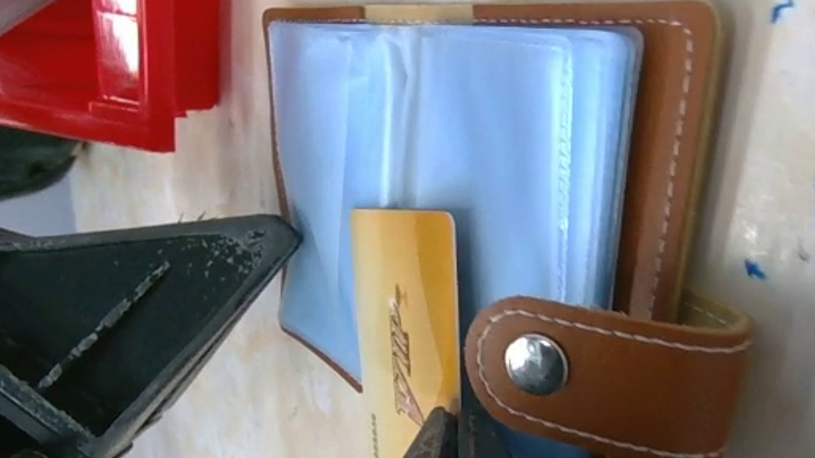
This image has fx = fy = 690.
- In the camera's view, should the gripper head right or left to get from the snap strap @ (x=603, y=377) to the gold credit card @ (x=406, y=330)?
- Left
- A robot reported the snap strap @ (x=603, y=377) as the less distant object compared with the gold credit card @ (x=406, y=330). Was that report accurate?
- Yes
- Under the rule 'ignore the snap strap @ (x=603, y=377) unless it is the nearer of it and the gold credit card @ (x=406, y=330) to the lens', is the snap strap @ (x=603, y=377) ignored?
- No
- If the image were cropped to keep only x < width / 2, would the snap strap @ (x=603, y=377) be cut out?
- Yes
